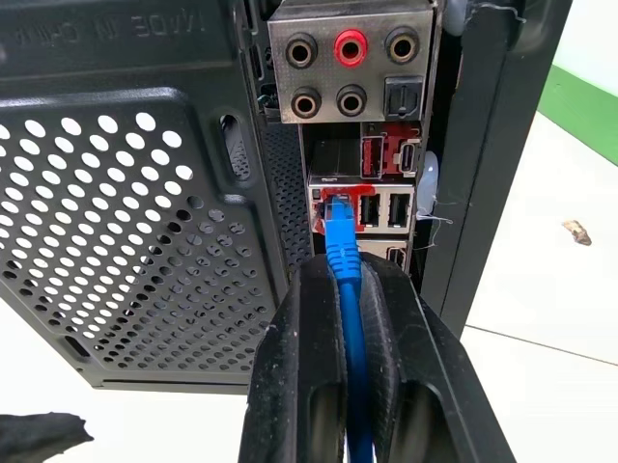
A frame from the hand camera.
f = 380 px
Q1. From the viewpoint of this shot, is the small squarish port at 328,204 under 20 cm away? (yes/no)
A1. yes

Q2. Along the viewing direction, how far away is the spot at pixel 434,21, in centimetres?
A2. 8.1

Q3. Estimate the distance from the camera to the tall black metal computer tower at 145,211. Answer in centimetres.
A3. 11.6

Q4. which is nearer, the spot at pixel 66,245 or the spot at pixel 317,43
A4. spot at pixel 317,43

